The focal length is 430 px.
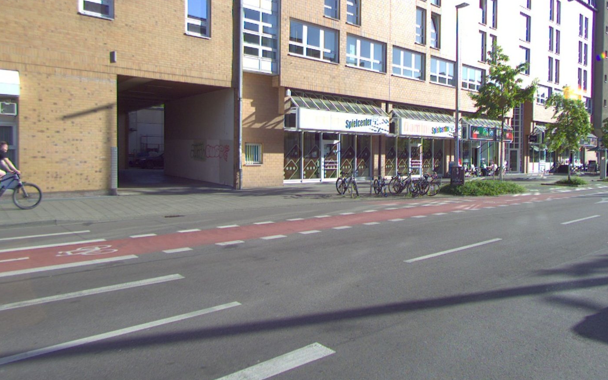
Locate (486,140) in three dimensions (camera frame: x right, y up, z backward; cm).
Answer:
(1579, 411, -3691)

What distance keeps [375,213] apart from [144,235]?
6.32 meters

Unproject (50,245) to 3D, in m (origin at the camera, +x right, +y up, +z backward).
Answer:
(-4.50, -0.94, -7.90)

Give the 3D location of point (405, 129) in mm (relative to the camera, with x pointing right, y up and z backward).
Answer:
(6076, 3520, -25656)

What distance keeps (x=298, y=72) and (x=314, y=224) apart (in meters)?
12.3

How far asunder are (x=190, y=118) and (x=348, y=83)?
28.2 ft

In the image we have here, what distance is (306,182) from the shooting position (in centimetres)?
2270

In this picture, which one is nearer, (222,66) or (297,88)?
(222,66)

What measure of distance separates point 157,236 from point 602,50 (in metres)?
55.1

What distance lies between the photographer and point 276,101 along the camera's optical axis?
21120 mm

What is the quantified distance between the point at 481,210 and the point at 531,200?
4.53 m

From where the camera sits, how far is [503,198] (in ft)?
56.3

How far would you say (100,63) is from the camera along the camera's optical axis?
50.7 ft

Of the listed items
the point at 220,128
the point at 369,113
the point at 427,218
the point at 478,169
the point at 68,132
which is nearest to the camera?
the point at 427,218

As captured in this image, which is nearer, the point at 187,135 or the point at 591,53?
the point at 187,135

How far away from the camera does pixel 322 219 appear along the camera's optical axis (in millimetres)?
11230

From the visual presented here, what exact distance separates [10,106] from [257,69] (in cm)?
971

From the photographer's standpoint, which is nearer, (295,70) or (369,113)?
(295,70)

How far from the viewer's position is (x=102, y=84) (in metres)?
15.6

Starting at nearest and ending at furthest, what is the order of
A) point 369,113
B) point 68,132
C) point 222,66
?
point 68,132, point 222,66, point 369,113

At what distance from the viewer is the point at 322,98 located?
890 inches

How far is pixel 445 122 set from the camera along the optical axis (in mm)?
28240

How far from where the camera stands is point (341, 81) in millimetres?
22786
